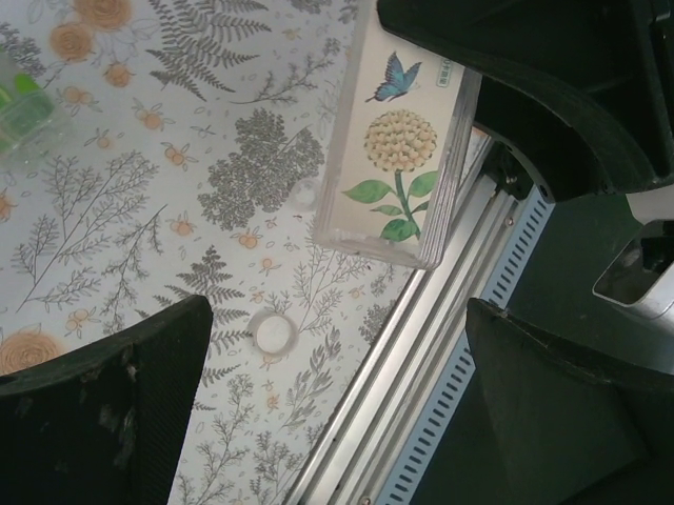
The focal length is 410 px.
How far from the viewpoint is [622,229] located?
575 millimetres

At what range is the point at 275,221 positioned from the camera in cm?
39.1

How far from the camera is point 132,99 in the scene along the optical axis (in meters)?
0.345

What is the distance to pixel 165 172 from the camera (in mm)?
355

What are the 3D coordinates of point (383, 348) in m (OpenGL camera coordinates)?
(0.054, -0.100, -0.434)

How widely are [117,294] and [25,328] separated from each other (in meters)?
0.068

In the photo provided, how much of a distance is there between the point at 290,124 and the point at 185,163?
0.344 ft

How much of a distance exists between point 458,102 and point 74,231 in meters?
0.309

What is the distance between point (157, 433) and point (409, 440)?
0.394m

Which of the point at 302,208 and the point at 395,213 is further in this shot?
the point at 302,208

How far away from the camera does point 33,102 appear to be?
280 mm

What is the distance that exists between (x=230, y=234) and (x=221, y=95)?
126 mm

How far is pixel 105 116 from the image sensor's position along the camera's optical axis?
1.107 ft

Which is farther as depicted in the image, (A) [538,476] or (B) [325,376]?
(B) [325,376]

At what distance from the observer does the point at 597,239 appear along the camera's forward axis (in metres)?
0.555

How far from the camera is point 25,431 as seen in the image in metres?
0.062

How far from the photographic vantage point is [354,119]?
6.68 inches

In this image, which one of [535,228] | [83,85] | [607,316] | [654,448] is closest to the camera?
[654,448]

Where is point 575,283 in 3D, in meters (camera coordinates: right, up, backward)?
(0.320, -0.040, -0.540)

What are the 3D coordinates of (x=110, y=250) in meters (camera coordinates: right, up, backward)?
(-0.184, 0.002, -0.338)

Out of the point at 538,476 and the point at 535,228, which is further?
the point at 535,228

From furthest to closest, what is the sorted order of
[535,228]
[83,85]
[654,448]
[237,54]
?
[535,228] → [237,54] → [83,85] → [654,448]

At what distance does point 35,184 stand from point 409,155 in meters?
0.305
